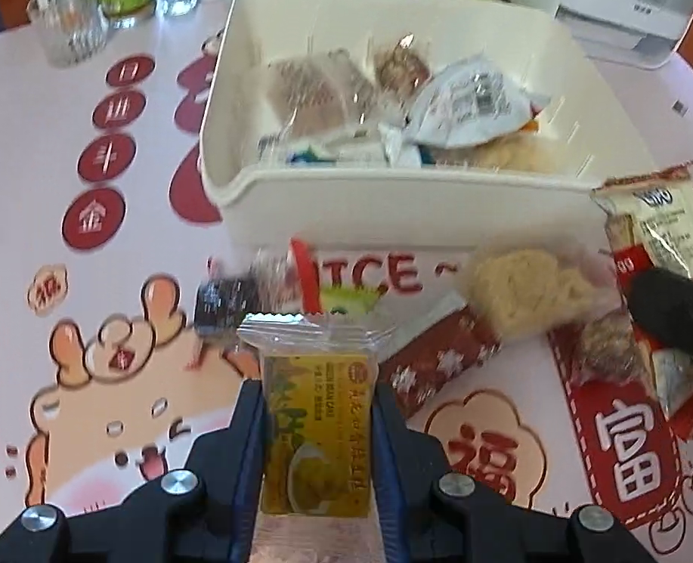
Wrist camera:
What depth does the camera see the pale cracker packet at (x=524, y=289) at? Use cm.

The depth is 28.2 centimetres.

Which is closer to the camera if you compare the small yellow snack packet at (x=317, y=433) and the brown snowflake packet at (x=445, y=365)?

The small yellow snack packet is closer to the camera.

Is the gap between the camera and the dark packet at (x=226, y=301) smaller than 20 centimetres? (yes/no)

No

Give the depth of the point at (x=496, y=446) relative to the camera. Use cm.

26.1 centimetres from the camera.

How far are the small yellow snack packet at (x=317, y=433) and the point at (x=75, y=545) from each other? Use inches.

I'd say 2.4 inches.

